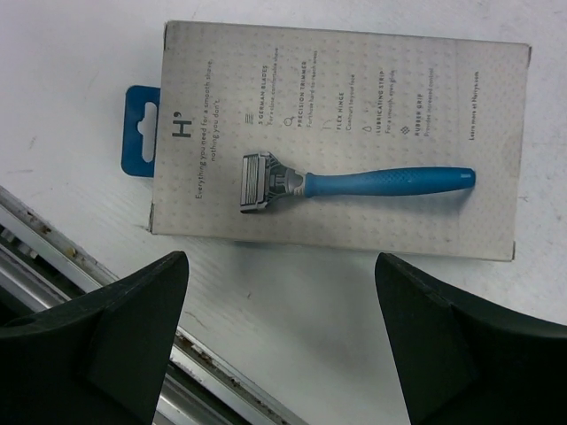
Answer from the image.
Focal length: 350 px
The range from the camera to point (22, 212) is 0.219 m.
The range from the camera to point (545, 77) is 0.208 m.
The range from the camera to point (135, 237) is 0.215 m.
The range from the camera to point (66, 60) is 0.216 m.
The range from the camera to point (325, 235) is 0.178 m.
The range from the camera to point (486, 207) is 0.177 m.
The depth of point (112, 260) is 0.215 m.
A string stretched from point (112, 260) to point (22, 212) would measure 0.067 m.
